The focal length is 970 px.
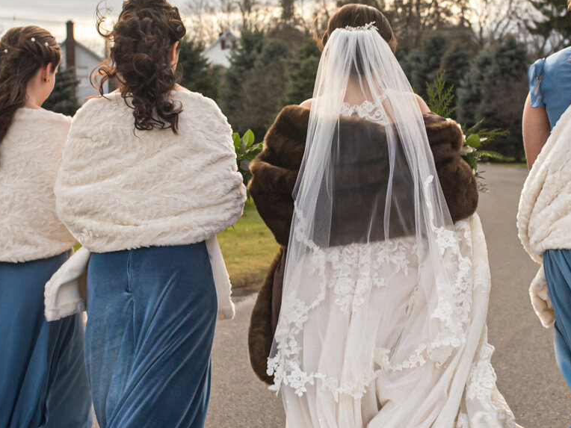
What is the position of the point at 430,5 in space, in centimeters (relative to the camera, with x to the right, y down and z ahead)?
(818, -1172, 5402)

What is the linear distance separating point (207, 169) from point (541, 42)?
4168 cm

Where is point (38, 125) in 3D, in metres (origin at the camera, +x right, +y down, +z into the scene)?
(-1.08, -0.39, 4.53)

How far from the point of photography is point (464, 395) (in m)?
3.68

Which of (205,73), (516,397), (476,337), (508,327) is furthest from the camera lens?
(205,73)

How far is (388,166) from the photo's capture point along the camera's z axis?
3915mm

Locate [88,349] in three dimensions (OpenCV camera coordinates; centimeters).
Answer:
(-81, 57, 423)

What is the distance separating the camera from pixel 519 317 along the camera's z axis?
915 centimetres

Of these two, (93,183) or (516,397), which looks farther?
(516,397)

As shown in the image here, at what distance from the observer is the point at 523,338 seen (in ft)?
26.8

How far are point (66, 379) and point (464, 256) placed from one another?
192 cm

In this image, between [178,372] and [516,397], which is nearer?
[178,372]

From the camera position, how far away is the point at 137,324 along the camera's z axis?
13.3ft

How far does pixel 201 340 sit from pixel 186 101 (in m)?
1.00

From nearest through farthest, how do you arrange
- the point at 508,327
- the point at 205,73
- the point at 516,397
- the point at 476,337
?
the point at 476,337 < the point at 516,397 < the point at 508,327 < the point at 205,73

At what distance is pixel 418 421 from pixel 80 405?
5.70 ft

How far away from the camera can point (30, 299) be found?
4.46m

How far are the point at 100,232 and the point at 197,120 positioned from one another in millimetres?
604

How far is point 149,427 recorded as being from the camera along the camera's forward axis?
3.85 m

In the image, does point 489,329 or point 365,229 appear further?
point 489,329

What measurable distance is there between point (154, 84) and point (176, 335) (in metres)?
1.03

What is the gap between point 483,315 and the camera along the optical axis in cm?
383

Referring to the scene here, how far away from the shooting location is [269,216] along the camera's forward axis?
4.09 metres
